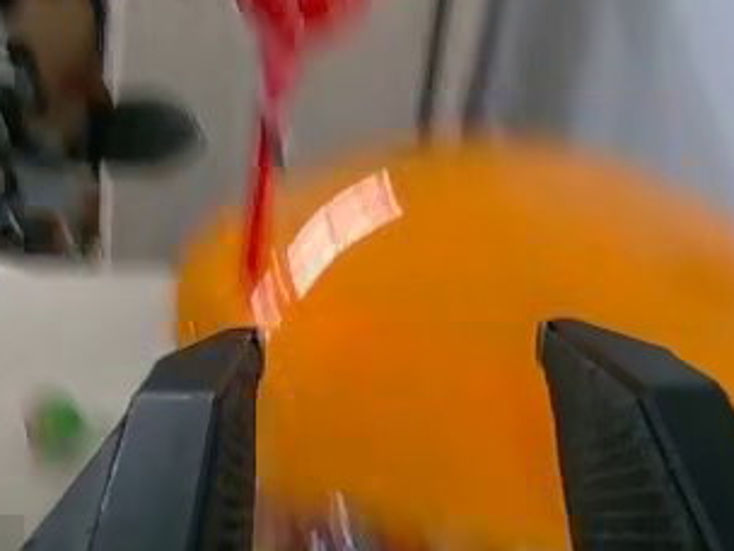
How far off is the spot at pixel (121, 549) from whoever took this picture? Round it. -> Roughly 6 centimetres
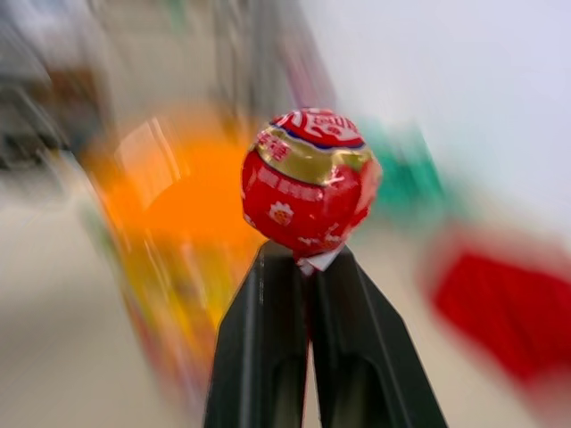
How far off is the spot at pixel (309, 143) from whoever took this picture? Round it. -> Roughly 6 centimetres
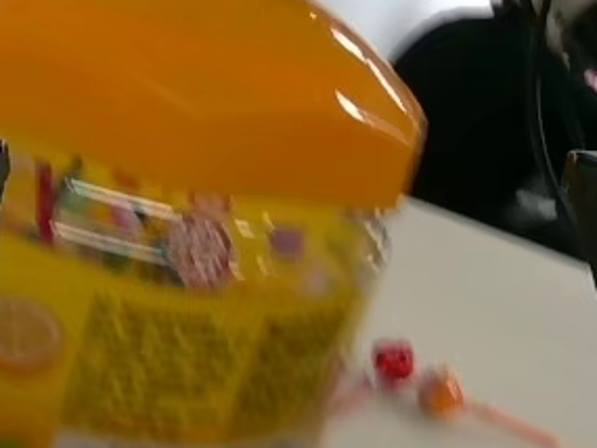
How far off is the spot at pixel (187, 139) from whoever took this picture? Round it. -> Roughly 15 centimetres
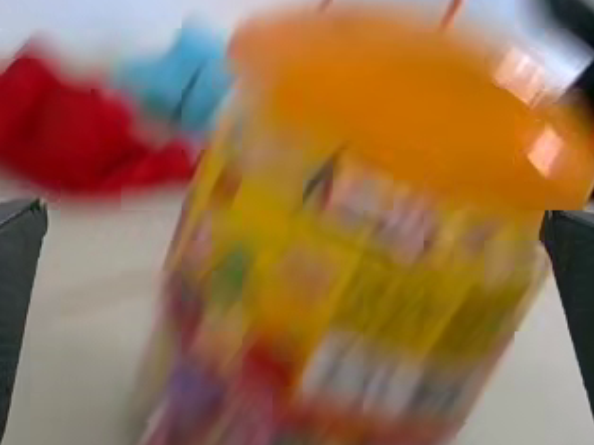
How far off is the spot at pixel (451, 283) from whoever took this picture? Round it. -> Roughly 23 centimetres
